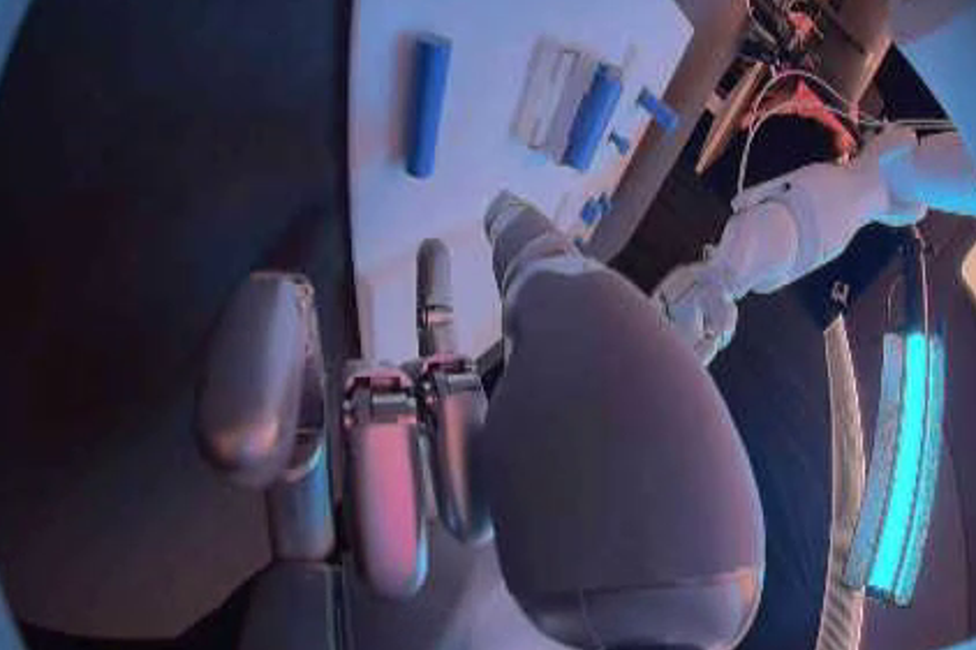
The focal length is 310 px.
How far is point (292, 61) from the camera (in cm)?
7.7
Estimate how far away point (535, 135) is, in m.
0.18
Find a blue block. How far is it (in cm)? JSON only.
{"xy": [429, 54], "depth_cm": 9.6}
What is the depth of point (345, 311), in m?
0.17
